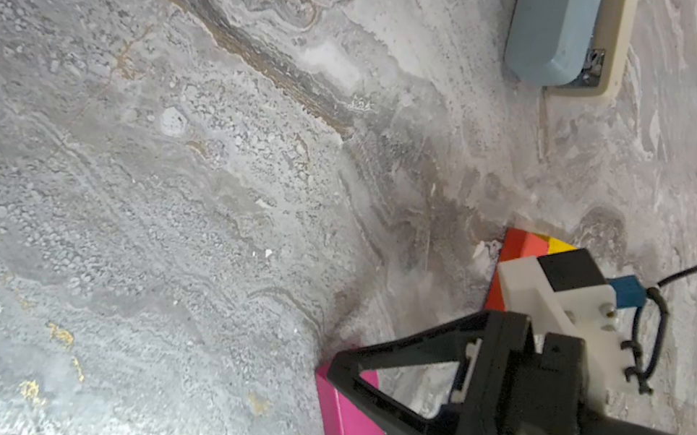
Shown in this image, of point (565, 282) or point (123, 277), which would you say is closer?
point (123, 277)

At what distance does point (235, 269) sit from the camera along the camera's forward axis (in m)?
0.202

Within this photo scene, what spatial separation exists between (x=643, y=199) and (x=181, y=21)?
1.438 feet

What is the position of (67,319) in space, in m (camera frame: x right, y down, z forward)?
(-0.099, 0.034, 0.160)

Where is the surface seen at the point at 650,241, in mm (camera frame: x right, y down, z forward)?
(267, 18, 497)

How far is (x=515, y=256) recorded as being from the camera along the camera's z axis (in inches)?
12.82

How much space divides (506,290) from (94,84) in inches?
8.42

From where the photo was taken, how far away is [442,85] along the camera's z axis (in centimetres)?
26.7

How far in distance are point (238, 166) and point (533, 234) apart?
209mm

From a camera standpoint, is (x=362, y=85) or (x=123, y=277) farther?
(x=362, y=85)

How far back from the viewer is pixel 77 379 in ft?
0.545

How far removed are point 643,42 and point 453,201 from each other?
243mm

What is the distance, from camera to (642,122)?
44.0cm

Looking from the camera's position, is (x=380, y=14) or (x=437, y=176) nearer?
(x=380, y=14)

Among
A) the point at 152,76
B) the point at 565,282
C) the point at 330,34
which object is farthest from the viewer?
the point at 565,282

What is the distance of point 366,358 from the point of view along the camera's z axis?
0.765ft

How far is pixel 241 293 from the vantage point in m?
0.206

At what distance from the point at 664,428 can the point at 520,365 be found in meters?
0.520

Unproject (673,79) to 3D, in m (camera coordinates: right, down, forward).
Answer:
(0.275, -0.114, 0.466)

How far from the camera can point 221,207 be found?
0.192 meters

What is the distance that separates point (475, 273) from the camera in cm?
32.0

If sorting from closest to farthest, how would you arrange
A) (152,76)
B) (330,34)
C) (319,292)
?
1. (152,76)
2. (330,34)
3. (319,292)

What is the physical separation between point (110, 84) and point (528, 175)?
0.888 ft
